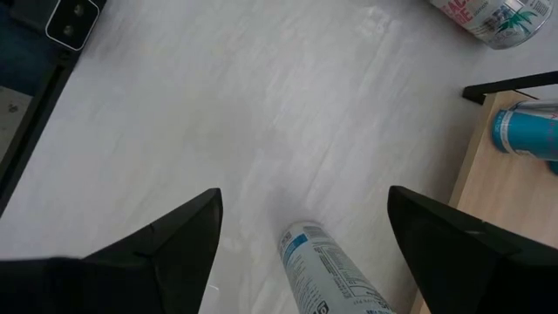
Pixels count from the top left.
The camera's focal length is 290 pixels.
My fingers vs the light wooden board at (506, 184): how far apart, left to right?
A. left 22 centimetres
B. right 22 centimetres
B
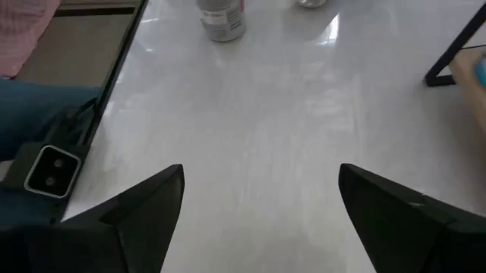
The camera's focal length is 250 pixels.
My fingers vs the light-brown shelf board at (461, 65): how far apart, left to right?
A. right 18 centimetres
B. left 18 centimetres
A
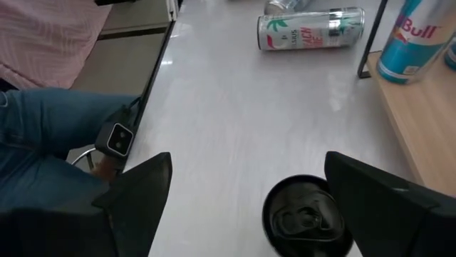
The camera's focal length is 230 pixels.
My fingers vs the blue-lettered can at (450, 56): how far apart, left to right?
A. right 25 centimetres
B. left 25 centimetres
A
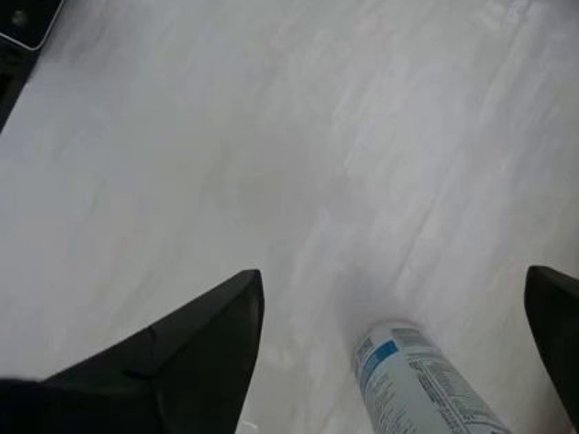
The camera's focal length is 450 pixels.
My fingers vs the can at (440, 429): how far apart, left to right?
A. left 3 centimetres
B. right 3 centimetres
B
